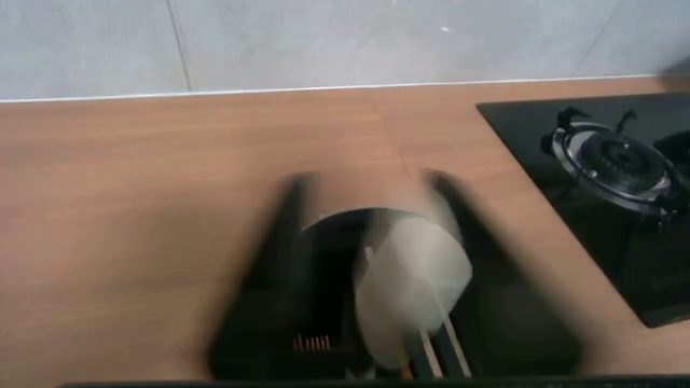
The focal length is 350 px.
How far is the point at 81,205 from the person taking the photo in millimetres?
401

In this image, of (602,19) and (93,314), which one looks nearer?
(93,314)

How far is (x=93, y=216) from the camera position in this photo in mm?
396

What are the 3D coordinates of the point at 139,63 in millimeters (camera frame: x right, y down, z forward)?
(-313, -204, 523)

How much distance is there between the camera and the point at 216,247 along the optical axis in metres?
0.400

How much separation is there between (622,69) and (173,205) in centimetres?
86.1

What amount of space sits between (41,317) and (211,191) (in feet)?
0.688

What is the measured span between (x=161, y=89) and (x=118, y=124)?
0.097m

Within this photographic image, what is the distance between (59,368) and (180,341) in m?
0.097

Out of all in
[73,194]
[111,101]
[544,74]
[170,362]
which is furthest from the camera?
[544,74]

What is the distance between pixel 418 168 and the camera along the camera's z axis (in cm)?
53.3

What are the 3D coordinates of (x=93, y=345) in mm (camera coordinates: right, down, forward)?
(-230, 135, 313)

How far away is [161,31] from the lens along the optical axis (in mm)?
499

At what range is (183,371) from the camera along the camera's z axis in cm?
31.0

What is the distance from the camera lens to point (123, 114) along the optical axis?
20.09 inches

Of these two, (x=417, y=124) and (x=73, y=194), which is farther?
(x=417, y=124)

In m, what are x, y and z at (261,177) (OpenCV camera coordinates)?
(-0.116, -0.028, 0.482)

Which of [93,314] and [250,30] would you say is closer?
[93,314]

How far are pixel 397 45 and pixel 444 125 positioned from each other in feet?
0.527

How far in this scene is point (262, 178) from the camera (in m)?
0.481

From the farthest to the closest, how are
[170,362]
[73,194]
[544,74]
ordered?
[544,74] > [73,194] > [170,362]

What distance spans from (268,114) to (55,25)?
30.3 centimetres

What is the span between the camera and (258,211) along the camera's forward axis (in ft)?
1.455
